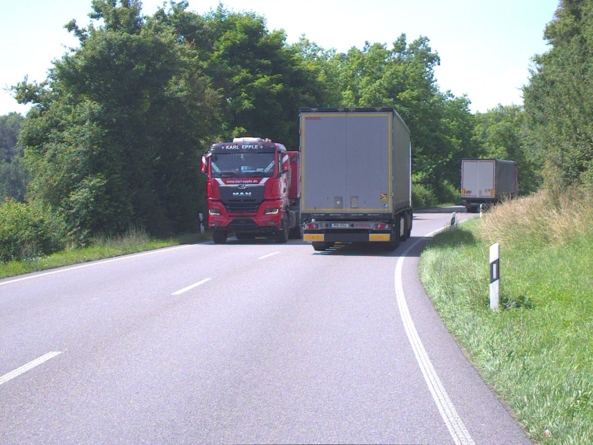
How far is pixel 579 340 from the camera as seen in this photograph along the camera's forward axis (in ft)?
39.9

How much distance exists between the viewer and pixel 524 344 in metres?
12.1

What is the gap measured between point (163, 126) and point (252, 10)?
26840 mm

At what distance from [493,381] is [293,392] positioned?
1846 mm

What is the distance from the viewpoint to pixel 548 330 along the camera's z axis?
1276 cm

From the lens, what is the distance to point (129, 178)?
4333 centimetres

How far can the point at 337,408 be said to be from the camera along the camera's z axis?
30.8ft

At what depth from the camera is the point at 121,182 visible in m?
43.6

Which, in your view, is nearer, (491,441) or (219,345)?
(491,441)

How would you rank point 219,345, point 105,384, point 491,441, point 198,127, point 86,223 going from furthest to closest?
point 198,127 → point 86,223 → point 219,345 → point 105,384 → point 491,441

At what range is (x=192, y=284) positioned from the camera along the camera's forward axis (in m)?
22.9

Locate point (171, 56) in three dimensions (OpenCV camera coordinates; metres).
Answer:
(-4.57, -6.01, 46.47)

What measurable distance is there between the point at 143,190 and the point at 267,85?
78.4 feet

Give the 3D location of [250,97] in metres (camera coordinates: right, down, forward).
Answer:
(-2.44, -6.63, 67.79)

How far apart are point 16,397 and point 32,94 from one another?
39777mm

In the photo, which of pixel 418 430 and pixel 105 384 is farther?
pixel 105 384

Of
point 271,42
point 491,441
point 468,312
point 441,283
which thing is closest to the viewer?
point 491,441

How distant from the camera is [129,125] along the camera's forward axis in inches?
1774

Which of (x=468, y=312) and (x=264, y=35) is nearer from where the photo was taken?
(x=468, y=312)

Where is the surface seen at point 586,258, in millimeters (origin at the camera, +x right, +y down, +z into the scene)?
(5362, 657, 23413)

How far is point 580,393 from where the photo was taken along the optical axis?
8899mm

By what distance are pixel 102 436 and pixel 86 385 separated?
2.32 m

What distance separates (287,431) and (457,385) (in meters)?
2.53
